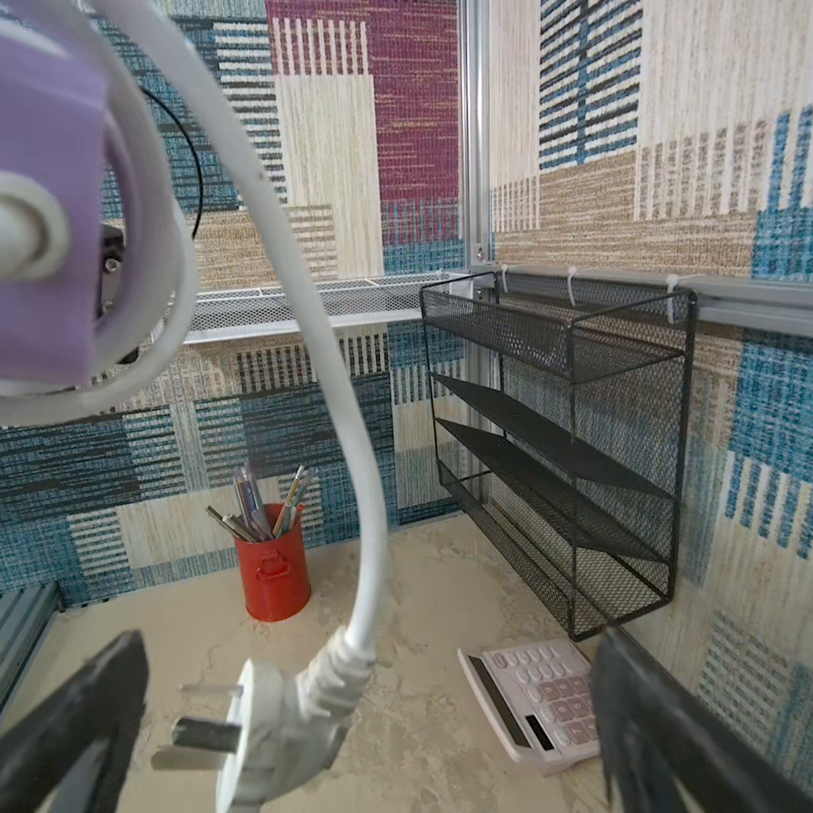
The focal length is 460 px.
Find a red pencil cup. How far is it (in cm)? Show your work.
Location: (273, 563)
Edges: (241, 576), (305, 566)
Apparent span = √((305 - 241)² + (576 - 566)²) = 65 px
True span ≈ 8.4 cm
Distance = focal length × true span / apparent span = 460 × 8.4 / 65 = 59.4 cm
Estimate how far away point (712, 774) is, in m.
0.065
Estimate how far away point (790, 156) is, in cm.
32.6
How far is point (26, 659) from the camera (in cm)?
59.5
